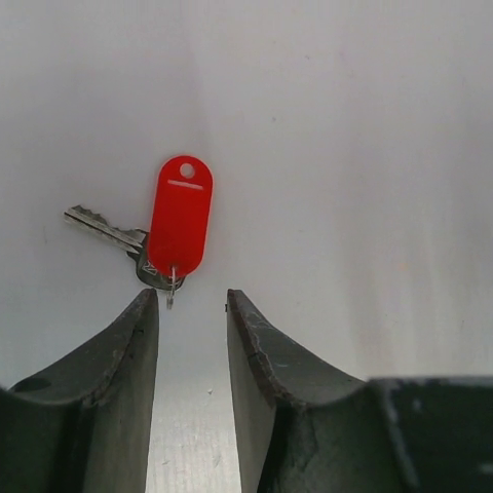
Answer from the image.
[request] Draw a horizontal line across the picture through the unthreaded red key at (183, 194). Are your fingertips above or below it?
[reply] Below.
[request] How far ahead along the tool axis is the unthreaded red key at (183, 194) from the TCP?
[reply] 4.6 cm forward.
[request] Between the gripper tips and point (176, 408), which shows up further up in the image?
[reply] The gripper tips.
